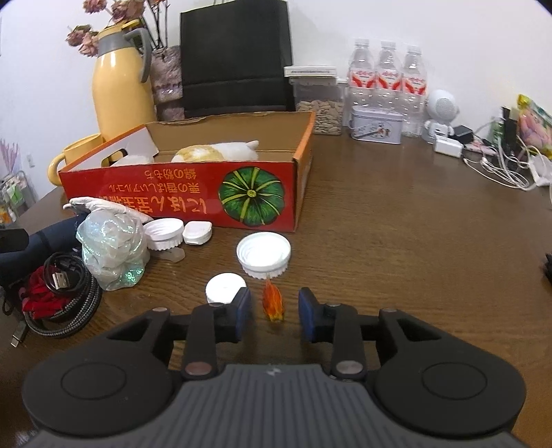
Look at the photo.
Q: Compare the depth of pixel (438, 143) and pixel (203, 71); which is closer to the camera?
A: Pixel (438, 143) and pixel (203, 71) differ in depth, and the closer of them is pixel (438, 143).
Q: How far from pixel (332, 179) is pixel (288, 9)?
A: Straight-line distance, pixel (288, 9) to pixel (332, 179): 48.1 cm.
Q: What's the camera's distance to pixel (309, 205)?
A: Seen from the camera, pixel (309, 205) lies at a depth of 28.1 cm.
